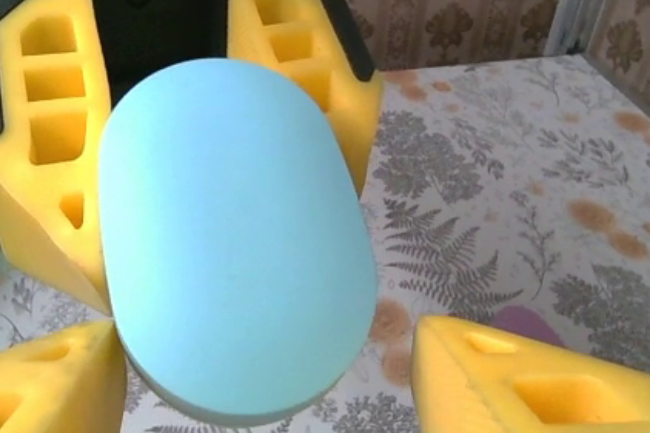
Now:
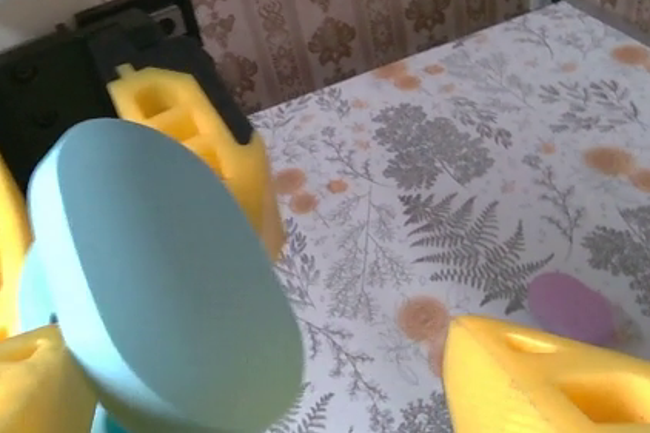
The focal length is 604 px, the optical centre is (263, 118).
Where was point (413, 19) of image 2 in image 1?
[432, 33]
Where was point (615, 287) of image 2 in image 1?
[574, 335]
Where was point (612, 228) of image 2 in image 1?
[582, 280]
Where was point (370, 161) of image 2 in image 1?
hidden
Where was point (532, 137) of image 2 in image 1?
[523, 175]
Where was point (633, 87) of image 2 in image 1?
[629, 153]
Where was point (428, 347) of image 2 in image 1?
[384, 349]
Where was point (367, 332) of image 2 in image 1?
hidden
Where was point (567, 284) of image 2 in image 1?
[533, 321]
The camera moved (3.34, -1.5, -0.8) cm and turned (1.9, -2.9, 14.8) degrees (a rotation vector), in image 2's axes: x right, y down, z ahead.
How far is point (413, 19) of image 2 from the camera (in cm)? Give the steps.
In image 1: (432, 33)
Lens distortion: small
With the camera's turn undone = (432, 33) rotated by (-1.9, 2.9, -14.8) degrees = (439, 7)
Shift in x = 439 − 413 = 26 px
Pixels from centre = 439 − 263 = 176 px
Depth = (focal length × move right − pixels from centre × move ahead) / shift = (604 × 3.34 − 176 × (-0.8)) / 26 = (2017.36 − (-140.8)) / 26 = 2158.16 / 26 = 83.0 cm
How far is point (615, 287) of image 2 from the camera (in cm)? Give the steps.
In image 1: (574, 335)
Lens distortion: small
With the camera's turn undone = (574, 335) rotated by (-1.9, 2.9, -14.8) degrees = (667, 270)
Shift in x = 667 − 615 = 52 px
Pixels from centre = 667 − 263 = 404 px
Depth = (focal length × move right − pixels from centre × move ahead) / shift = (604 × 3.34 − 404 × (-0.8)) / 52 = (2017.36 − (-323.2)) / 52 = 2340.56 / 52 = 45.0 cm
